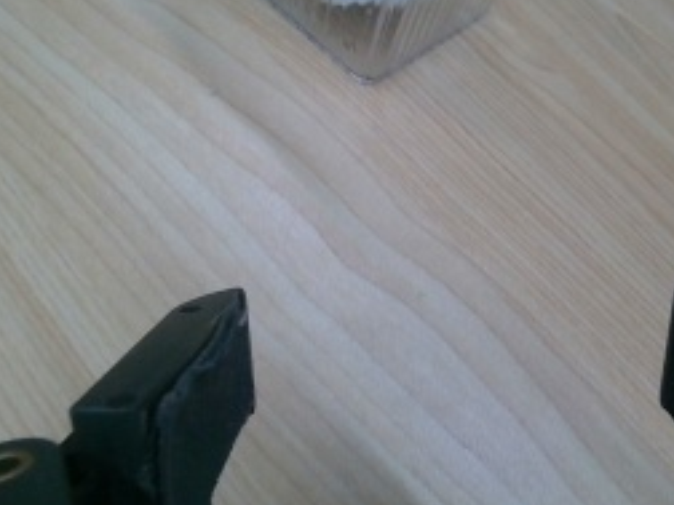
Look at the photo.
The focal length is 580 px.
[INFO] viewer distance to the box at pixel (373, 14): 18.2 centimetres.
[INFO] the spot at (180, 460) vs the spot at (84, 153) nearer: The spot at (180, 460).
[INFO] deeper object, the spot at (629, 364) vs the spot at (493, 495): The spot at (629, 364).
[INFO] camera-to-spot at (38, 142) distance: 17.2 centimetres.
[INFO] viewer distance to the spot at (544, 142): 20.8 centimetres.
